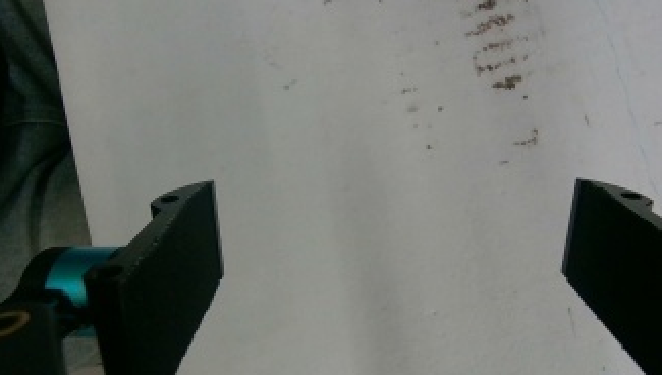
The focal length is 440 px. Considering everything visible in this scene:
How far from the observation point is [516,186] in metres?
0.23

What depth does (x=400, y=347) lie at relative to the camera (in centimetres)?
23.2

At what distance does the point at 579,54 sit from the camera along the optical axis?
235 mm

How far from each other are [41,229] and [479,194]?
0.31 metres

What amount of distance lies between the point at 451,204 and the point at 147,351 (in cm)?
18.9

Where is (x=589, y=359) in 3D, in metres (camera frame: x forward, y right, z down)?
(0.228, 0.136, 0.090)

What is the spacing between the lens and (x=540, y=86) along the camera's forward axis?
0.772 feet

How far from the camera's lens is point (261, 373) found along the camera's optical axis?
234 mm

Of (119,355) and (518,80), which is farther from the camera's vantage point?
(518,80)

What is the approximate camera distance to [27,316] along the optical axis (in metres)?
0.06

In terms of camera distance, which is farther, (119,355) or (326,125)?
(326,125)

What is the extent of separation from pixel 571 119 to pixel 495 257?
8.6 cm

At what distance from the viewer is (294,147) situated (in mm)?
239

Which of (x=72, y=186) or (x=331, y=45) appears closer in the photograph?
(x=331, y=45)

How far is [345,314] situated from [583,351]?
12.7 centimetres

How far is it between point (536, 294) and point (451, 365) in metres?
0.06

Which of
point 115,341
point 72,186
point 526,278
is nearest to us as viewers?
point 115,341

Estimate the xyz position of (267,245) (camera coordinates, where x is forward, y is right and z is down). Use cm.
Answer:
(23.7, -3.3, 3.1)

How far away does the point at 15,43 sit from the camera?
0.36 m

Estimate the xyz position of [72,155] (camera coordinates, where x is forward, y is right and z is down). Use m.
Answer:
(0.361, -0.209, -0.026)

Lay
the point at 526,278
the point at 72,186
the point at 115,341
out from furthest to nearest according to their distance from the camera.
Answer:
the point at 72,186 → the point at 526,278 → the point at 115,341

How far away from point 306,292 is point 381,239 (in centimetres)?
4.9

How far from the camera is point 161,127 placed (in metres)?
0.24
